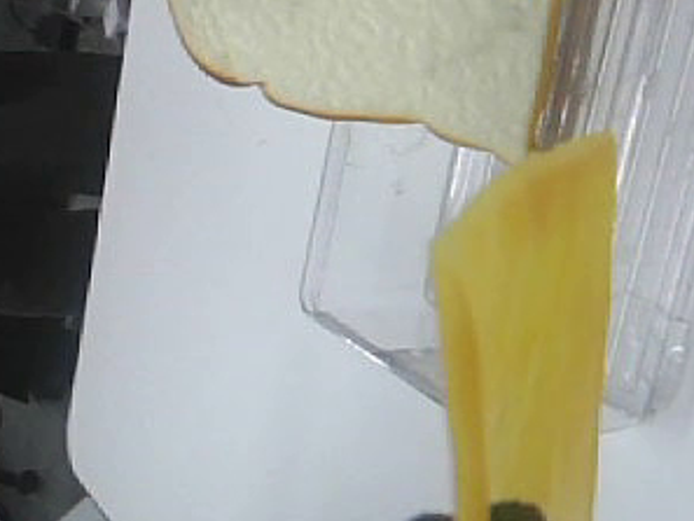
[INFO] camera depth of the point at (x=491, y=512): 11.3 centimeters
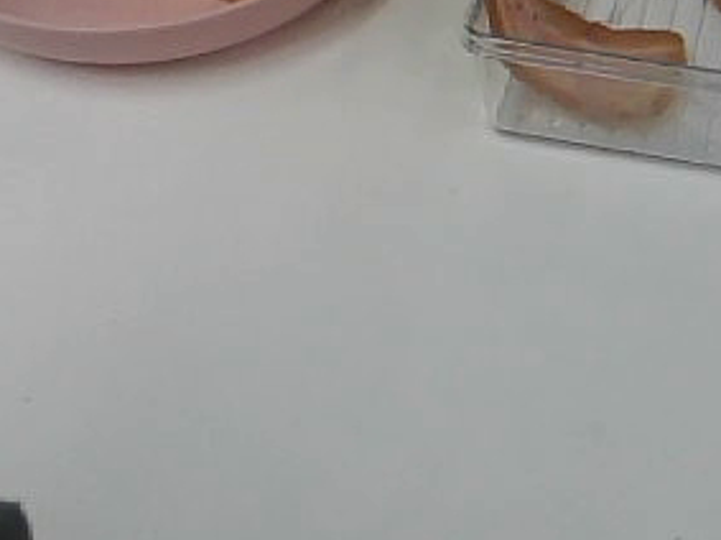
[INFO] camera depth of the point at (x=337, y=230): 41.9 centimeters
